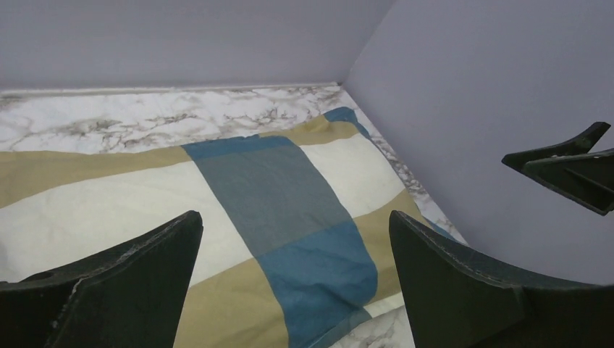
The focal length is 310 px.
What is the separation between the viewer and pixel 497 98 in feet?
2.422

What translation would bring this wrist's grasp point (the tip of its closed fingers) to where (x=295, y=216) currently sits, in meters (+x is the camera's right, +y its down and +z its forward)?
(-0.010, 0.028, 0.233)

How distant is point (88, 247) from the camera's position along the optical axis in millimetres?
259

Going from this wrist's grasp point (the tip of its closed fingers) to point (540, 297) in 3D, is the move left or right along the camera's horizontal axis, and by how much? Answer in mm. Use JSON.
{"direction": "right", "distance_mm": 47}

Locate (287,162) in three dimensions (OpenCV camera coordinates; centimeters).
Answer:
(-3.2, -2.1, 43.5)

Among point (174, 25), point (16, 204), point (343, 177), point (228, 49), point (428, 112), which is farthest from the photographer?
point (428, 112)

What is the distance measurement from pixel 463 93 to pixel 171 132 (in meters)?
0.697

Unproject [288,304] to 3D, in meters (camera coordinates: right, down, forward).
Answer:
(-0.023, 0.134, 0.329)

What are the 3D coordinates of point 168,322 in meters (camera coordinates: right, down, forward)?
(-0.051, 0.052, 0.112)

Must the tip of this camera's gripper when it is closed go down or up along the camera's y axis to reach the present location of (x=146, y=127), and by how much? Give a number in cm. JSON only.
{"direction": "up", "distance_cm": 11.4}

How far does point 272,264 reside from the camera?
1.089ft

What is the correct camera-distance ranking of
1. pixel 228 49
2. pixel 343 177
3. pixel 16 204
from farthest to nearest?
pixel 228 49, pixel 343 177, pixel 16 204

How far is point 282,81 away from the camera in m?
0.876

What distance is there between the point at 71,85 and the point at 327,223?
20.95 inches

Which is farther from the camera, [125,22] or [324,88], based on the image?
[324,88]

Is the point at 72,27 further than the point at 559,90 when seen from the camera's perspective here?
No

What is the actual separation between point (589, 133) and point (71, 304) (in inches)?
20.60

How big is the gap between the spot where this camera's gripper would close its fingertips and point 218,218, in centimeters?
20.1

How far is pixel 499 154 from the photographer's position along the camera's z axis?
0.760 m

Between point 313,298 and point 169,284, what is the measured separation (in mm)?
265

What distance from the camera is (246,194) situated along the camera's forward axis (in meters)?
0.364

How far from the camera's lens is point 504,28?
2.291 ft

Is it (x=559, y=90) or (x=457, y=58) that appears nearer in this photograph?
(x=559, y=90)

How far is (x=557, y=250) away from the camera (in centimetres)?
71.5

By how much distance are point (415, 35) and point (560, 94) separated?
37.5cm

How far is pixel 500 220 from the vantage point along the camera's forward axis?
78.9cm

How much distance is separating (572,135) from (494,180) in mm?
183
